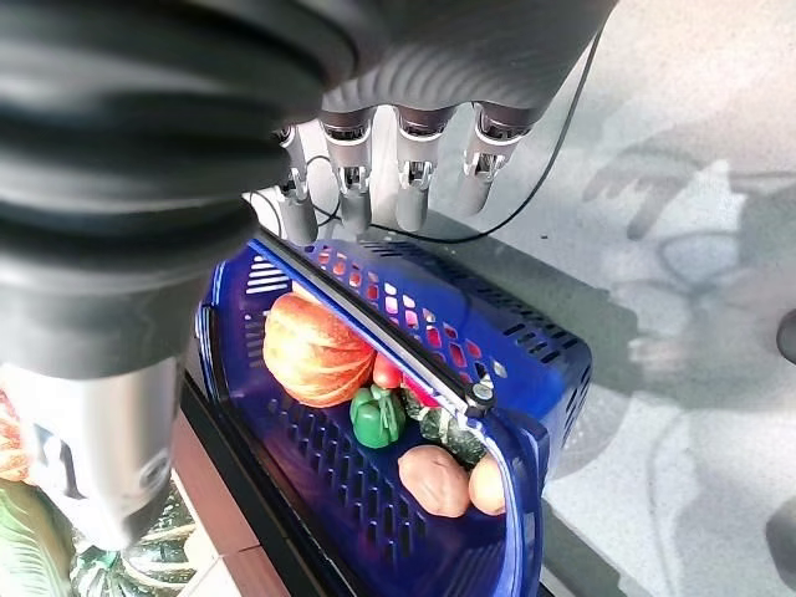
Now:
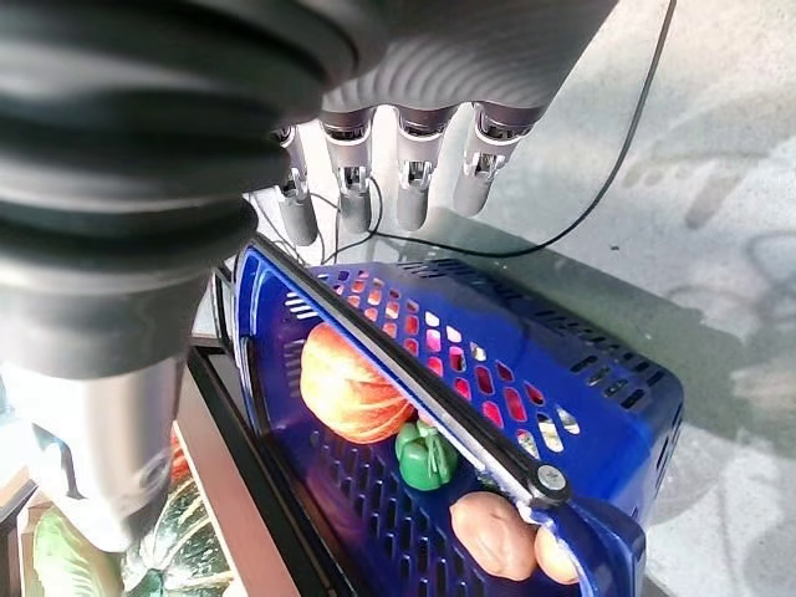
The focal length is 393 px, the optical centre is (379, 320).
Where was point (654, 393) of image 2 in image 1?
[568, 354]
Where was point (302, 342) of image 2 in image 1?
[265, 313]
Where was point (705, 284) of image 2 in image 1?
[612, 268]
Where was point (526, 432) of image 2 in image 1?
[465, 373]
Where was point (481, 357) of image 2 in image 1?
[432, 320]
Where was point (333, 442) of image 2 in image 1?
[292, 408]
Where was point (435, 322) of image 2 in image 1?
[393, 291]
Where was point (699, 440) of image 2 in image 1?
[604, 399]
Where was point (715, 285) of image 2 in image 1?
[620, 269]
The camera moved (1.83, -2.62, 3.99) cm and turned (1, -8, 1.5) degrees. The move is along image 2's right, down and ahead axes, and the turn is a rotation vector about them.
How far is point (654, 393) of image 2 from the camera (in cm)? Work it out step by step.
In image 1: (568, 354)
Lens distortion: small
With the camera's turn undone = (568, 354) rotated by (-1, 8, -1.5) degrees = (642, 358)
Disparity in y = 358 - 393 = -35 px
Pixels from centre = 358 - 320 = 38 px
Depth = (focal length * move down - pixels from centre * move ahead) / disparity = (393 * (-2.62) - 38 * 3.99) / (-35) = (-1029.66 - 151.62) / (-35) = -1181.28 / (-35) = 33.8 cm
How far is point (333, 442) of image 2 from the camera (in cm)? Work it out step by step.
In image 1: (292, 408)
Lens distortion: small
With the camera's turn undone = (292, 408) rotated by (-1, 8, -1.5) degrees = (350, 415)
Disparity in y = 415 - 442 = -27 px
Pixels from centre = 415 - 320 = 95 px
Depth = (focal length * move down - pixels from centre * move ahead) / disparity = (393 * (-2.62) - 95 * 3.99) / (-27) = (-1029.66 - 379.05) / (-27) = -1408.71 / (-27) = 52.2 cm
